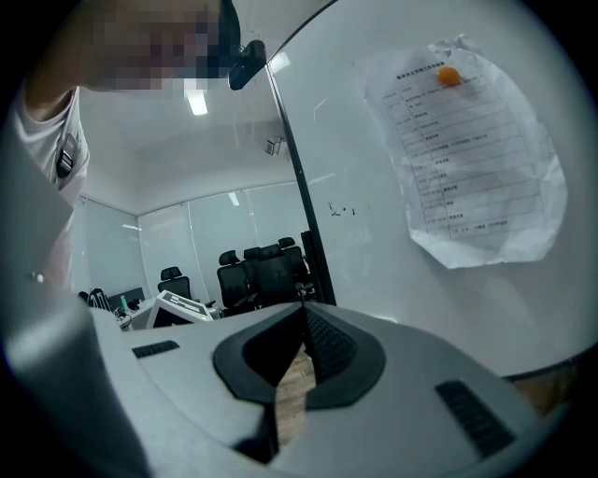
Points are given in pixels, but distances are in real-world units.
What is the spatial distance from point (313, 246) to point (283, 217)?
2.493 meters

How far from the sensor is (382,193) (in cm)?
16.9

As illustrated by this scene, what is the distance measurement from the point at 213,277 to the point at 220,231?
857 mm

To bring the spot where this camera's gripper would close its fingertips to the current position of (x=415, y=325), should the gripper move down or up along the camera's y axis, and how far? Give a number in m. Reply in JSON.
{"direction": "down", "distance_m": 0.080}

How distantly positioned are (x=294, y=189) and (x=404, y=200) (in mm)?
2846

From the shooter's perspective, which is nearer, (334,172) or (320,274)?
(334,172)

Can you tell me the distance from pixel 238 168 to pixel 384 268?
2.999m

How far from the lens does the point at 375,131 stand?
0.154 m

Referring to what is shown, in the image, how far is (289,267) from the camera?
1858mm

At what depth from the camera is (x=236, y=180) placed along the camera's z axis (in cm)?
246.6

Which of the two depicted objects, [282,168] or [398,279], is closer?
[398,279]

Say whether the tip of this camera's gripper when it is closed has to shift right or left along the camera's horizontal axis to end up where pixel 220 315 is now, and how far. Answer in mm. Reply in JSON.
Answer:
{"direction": "left", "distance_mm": 101}

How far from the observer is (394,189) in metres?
0.157

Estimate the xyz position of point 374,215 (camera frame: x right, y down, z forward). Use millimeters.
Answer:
(101, -30, 184)

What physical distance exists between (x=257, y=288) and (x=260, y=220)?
1.285 metres

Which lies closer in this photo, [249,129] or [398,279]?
[398,279]

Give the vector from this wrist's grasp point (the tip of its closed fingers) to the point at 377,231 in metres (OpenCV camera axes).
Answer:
(0.113, -0.060, 0.079)

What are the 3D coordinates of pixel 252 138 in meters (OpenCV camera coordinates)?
(-1.024, -2.061, 2.531)

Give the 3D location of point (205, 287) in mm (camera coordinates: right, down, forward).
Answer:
(-1742, 913, 2185)

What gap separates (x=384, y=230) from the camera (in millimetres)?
177

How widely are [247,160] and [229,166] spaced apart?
1.235ft

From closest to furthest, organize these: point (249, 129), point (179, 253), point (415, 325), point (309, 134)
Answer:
point (415, 325), point (309, 134), point (179, 253), point (249, 129)

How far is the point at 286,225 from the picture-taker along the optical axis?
8.891 feet

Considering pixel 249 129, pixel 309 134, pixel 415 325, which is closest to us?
pixel 415 325

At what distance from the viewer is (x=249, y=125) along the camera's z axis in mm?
2381

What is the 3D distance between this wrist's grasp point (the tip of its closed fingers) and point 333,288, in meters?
0.175

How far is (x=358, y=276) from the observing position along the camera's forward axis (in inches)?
8.59
